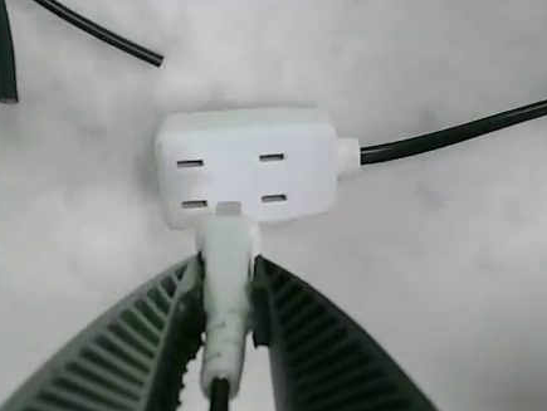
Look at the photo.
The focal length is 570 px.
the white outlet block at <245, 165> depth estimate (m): 0.16
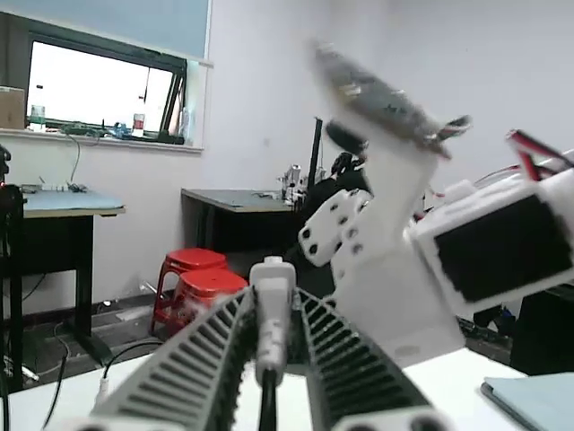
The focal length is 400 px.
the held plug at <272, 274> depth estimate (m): 0.13
